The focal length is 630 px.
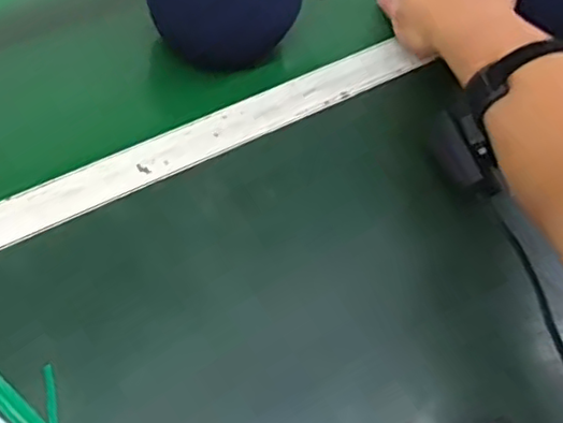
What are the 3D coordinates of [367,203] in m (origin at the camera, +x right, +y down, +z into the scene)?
(0.064, -0.005, 0.526)

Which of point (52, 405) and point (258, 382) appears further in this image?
point (258, 382)

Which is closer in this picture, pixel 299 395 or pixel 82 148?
pixel 299 395

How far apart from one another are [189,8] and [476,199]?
28.1cm

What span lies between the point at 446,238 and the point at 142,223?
22.6cm

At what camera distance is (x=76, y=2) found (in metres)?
0.991

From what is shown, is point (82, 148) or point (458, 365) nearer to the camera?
point (458, 365)

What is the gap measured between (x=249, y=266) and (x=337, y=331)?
0.256 ft

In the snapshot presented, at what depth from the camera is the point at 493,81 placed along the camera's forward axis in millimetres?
493

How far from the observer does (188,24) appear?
0.561 metres

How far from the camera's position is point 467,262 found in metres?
0.493

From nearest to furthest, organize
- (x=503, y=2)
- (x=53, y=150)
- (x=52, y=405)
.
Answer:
(x=52, y=405) < (x=503, y=2) < (x=53, y=150)

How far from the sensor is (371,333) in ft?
1.530

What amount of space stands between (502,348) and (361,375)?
92 millimetres

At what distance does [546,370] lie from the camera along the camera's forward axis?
43.9 centimetres

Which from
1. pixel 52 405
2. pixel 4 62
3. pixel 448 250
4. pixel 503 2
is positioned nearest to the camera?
pixel 52 405

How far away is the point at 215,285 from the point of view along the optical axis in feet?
1.521

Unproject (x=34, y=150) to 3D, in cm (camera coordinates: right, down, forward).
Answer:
(-44.1, -11.1, 108.0)

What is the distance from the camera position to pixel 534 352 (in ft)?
1.465

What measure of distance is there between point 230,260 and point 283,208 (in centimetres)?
6.4

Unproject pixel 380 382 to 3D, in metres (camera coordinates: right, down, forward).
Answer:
(0.065, 0.117, 0.447)

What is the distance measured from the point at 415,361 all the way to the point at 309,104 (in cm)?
23.1

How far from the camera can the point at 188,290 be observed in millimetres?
456
